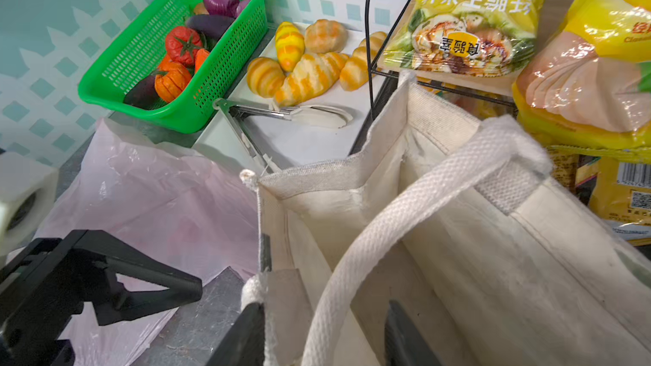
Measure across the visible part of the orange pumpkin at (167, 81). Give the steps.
Real span ~ 7.1 cm
Endpoints: (159, 95), (180, 63)
Apparent span = sqrt((180 - 159)**2 + (95 - 63)**2) = 38 px
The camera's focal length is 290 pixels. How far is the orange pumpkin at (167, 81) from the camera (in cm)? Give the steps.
Depth = focal length * real span / apparent span = 290 * 7.1 / 38 = 54.2 cm
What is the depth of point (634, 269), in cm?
10.8
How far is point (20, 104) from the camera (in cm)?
56.0
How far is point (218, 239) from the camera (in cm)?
39.4
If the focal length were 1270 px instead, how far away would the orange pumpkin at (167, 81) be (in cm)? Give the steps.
Depth = focal length * real span / apparent span = 1270 * 7.1 / 38 = 237.3 cm
